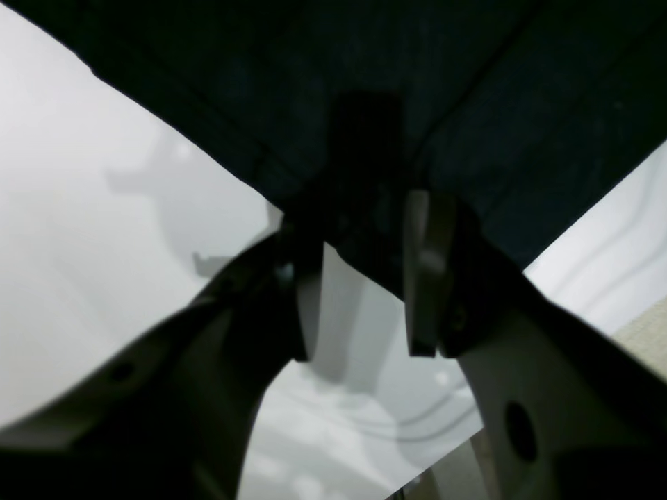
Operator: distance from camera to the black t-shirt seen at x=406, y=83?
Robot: approx. 15.9 cm
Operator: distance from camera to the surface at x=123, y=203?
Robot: approx. 20.5 cm
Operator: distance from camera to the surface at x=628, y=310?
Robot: approx. 20.8 cm
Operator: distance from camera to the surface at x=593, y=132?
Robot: approx. 16.2 cm
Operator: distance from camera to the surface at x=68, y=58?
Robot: approx. 17.3 cm
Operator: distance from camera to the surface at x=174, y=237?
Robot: approx. 21.5 cm
